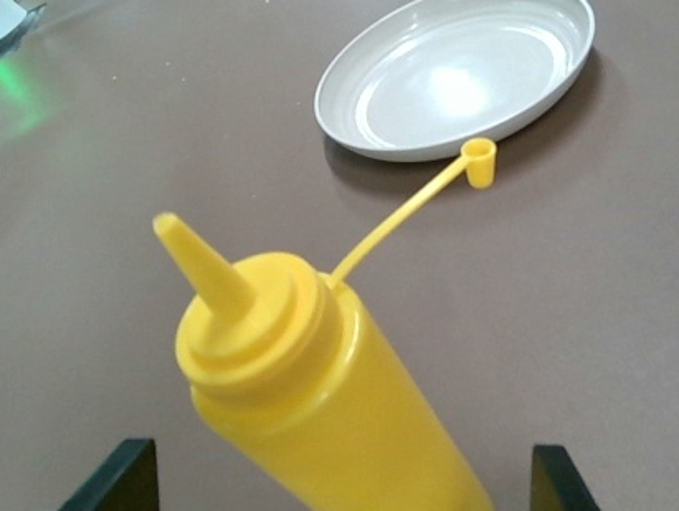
(1) Is point (646, 386) nearer the camera than point (481, 265) is?
A: Yes
B: No
Solution: A
(2) Which is more close to camera, point (587, 164) or point (18, 217)?
A: point (18, 217)
B: point (587, 164)
Solution: B
(3) Find the depth of point (96, 319).
A: 244 mm
B: 432 mm
Solution: B
(4) What depth would a depth sensor at the camera report for point (164, 453)?
A: 170 mm
B: 334 mm
Solution: B
